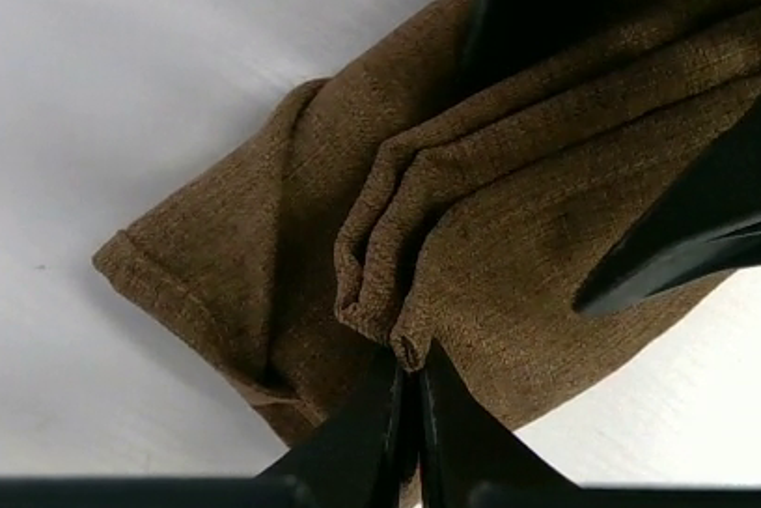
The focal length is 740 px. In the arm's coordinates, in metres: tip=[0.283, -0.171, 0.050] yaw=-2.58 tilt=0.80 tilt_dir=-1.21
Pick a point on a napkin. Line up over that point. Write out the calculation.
Napkin: pixel (442, 219)
Spot straight below the gripper: (398, 347)
Error right in the image ≈ 0.010 m
Error up in the image ≈ 0.028 m
Image right, in the arm's axes = (cos(yaw), sin(yaw)) = (cos(-2.58), sin(-2.58)) = (-0.846, -0.533)
Image up, in the arm's axes = (-sin(yaw), cos(yaw)) = (0.533, -0.846)
Move = error right × image right + error up × image up = 0.010 × (-0.846, -0.533) + 0.028 × (0.533, -0.846) = (0.006, -0.029) m
Target = tip + move = (0.283, -0.171) + (0.006, -0.029) = (0.289, -0.200) m
Length of the move = √(0.006² + (-0.029)²) = 0.030 m
Lined up to begin with (within 0.02 m)? 0.030 ≥ 0.02, so no
